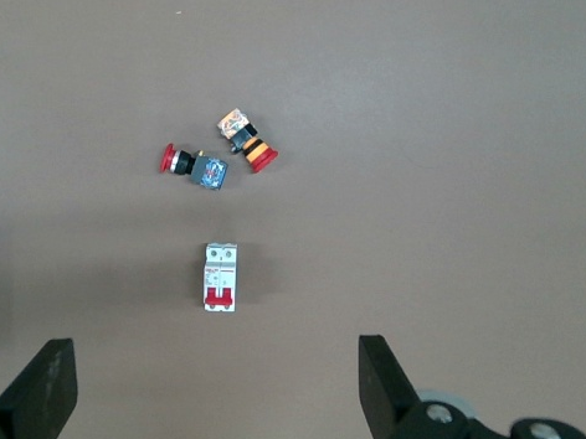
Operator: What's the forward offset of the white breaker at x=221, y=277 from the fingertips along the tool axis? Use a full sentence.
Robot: Moving straight along its axis, the tool tip reaches the level of the white breaker at x=221, y=277 after 37.5 centimetres.
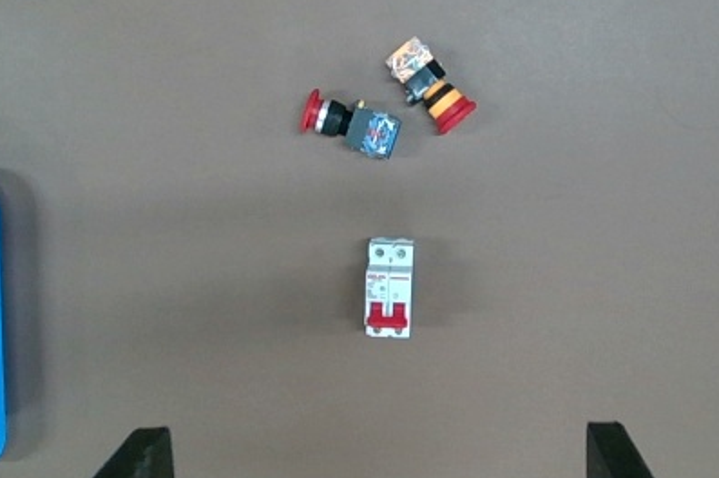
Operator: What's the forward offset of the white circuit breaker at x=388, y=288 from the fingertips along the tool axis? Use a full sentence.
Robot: Moving straight along its axis, the tool tip reaches the level of the white circuit breaker at x=388, y=288 after 37.4 centimetres.
